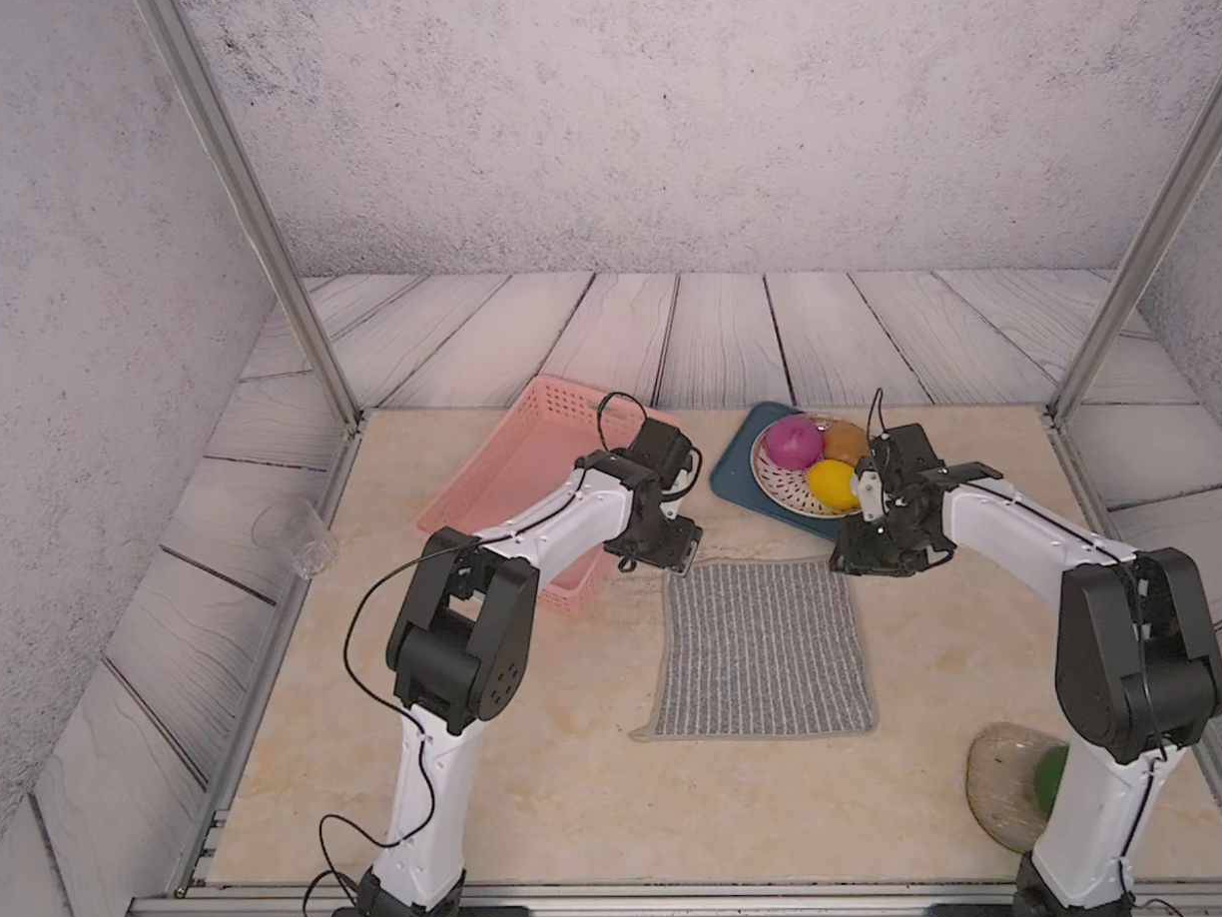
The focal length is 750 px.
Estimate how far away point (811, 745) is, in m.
0.884
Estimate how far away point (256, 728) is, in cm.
90.7
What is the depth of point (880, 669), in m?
0.947
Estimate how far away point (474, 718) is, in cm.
56.2
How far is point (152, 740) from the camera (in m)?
0.801
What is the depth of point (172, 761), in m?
0.833
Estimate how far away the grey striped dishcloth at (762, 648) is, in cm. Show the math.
Actual size ≈ 26.1 cm
Edges: (660, 652), (864, 645)
Size in pixels = √((864 - 660)² + (652 - 645)²) = 204 px
Distance = focal length · actual size / size in pixels = 750 · 26.1 / 204 = 96.0 cm
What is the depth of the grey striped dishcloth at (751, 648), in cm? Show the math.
Actual size ≈ 23.8 cm
Edges: (748, 558), (754, 737)
Size in pixels = √((754 - 748)² + (737 - 558)²) = 179 px
Distance = focal length · actual size / size in pixels = 750 · 23.8 / 179 = 99.7 cm
